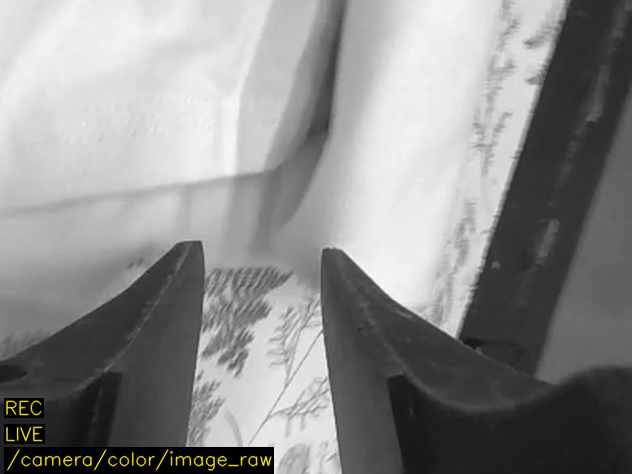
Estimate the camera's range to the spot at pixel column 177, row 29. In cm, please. 15.2
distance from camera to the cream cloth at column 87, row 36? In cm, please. 13.7
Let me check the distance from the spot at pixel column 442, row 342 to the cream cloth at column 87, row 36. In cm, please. 10.4
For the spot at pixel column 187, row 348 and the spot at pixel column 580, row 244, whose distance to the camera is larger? spot at pixel column 580, row 244
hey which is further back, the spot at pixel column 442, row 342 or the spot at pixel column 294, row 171 spot at pixel column 294, row 171
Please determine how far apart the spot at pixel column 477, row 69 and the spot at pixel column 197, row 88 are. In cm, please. 8.4
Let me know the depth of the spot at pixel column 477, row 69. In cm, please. 18.6
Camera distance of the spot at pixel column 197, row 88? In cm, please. 15.9
